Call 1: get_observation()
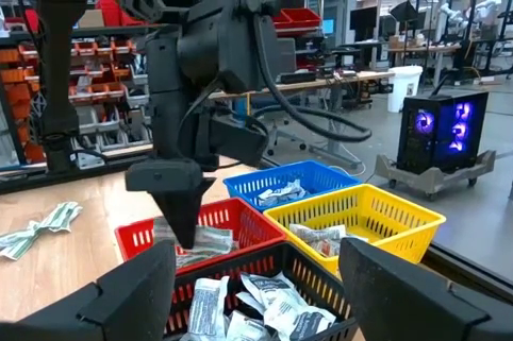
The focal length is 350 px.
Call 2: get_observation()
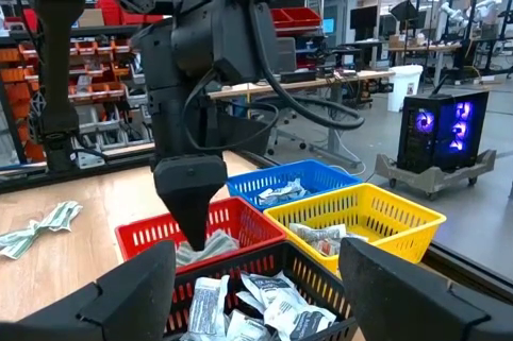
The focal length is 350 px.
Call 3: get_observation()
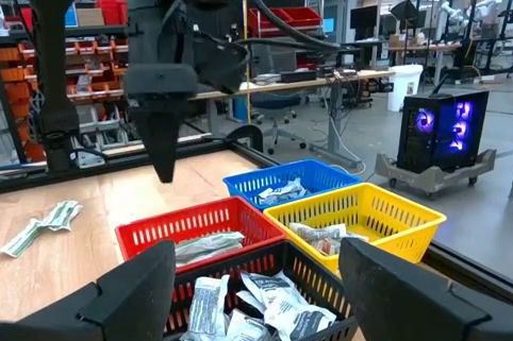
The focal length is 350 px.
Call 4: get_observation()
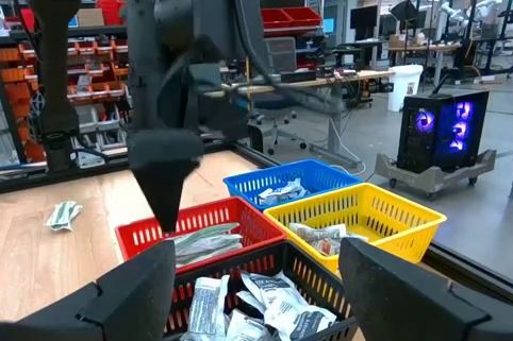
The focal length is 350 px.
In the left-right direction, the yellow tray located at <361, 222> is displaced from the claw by 16.3 centimetres to the right.
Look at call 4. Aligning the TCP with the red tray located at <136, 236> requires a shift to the left.
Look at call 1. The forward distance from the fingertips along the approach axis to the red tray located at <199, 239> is 23.2 centimetres.
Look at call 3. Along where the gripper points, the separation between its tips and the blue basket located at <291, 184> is 34.6 centimetres.
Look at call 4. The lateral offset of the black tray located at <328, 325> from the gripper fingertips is 6.8 centimetres to the right.
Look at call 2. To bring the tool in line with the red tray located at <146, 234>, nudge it left.
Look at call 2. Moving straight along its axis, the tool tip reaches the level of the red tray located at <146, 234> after 25.1 centimetres.
